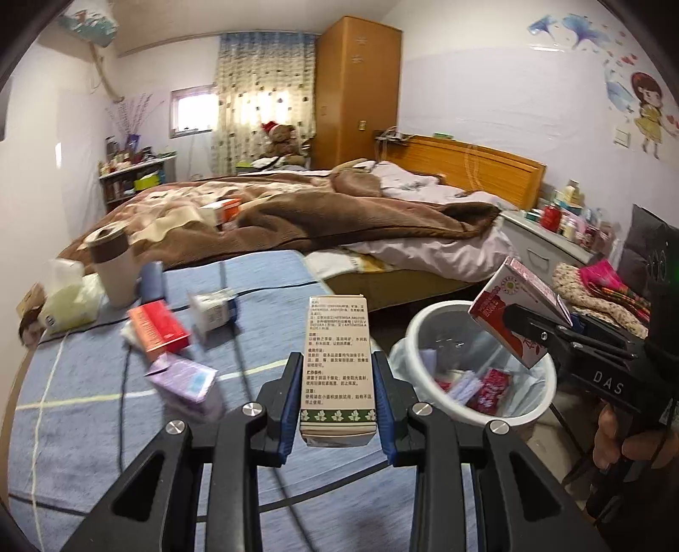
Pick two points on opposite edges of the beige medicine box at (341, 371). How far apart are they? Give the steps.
Physical size ≈ 2.8 cm
Opposite edges: (302, 371), (372, 371)
Size in pixels = 372 − 302 = 70 px
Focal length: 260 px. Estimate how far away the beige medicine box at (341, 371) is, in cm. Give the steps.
Depth = focal length × physical size / size in pixels = 260 × 2.8 / 70 = 10.4 cm
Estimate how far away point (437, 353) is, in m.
0.386
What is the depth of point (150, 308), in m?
0.305
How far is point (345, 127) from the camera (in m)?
1.817
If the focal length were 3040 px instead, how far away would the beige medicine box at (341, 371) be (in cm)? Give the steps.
Depth = focal length × physical size / size in pixels = 3040 × 2.8 / 70 = 121.6 cm
